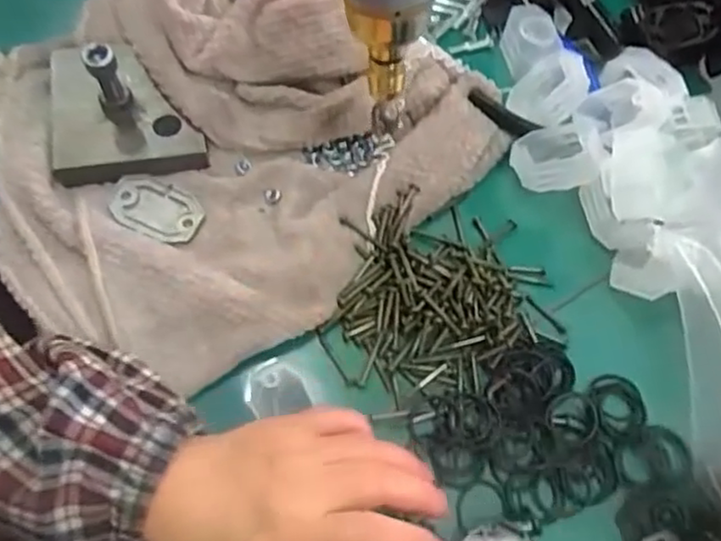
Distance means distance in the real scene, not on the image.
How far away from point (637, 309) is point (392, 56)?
25.8cm

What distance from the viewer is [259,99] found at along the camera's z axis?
446 mm

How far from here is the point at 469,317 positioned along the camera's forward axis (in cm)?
40.2

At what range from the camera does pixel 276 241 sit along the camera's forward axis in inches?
16.19

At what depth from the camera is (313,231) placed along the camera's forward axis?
15.96 inches

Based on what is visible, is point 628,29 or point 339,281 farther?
point 628,29

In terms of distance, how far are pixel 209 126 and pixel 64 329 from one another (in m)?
0.154

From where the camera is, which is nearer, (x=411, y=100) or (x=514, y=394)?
(x=514, y=394)

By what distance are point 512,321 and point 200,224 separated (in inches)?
7.97

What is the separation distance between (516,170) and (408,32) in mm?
185

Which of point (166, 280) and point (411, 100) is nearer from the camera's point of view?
point (166, 280)

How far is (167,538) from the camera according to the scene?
0.301 metres

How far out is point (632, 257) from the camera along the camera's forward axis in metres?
0.435

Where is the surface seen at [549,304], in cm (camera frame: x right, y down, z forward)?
(12.1, 2.2, 42.8)

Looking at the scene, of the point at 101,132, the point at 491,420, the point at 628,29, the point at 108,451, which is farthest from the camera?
the point at 628,29

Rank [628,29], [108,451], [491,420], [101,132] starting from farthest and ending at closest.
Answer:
[628,29] → [101,132] → [491,420] → [108,451]

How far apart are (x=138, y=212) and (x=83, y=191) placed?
4.4cm

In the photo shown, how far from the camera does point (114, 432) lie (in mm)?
309

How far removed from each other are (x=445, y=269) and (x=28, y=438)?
0.812 feet

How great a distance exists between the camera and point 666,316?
467 millimetres

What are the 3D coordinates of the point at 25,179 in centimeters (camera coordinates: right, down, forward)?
(-20.5, -5.6, 40.9)

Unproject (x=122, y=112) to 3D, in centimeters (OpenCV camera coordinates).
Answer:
(-15.4, -10.2, 43.0)

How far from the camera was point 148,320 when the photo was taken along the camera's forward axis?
1.275 feet
